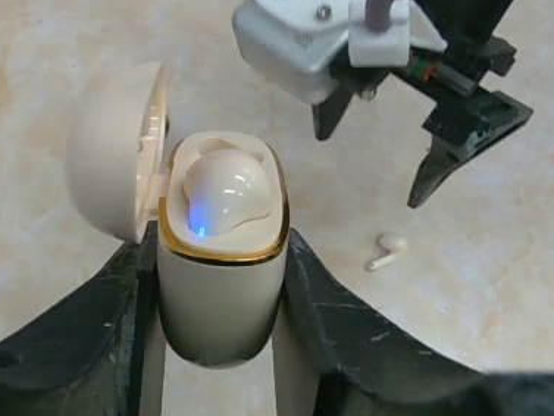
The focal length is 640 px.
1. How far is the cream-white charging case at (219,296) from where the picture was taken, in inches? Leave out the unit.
4.0
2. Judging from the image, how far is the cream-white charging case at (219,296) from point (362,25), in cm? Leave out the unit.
14.0
